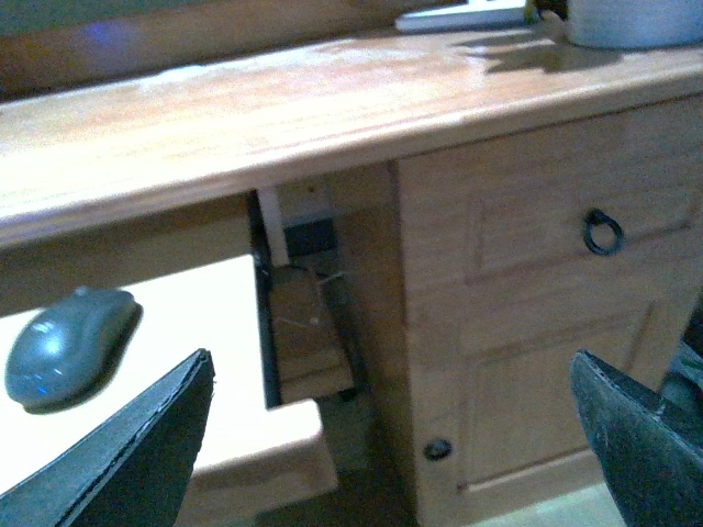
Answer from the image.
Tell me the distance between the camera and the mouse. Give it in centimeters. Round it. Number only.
24
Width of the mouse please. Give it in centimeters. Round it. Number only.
5
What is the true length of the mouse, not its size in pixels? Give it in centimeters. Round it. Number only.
8
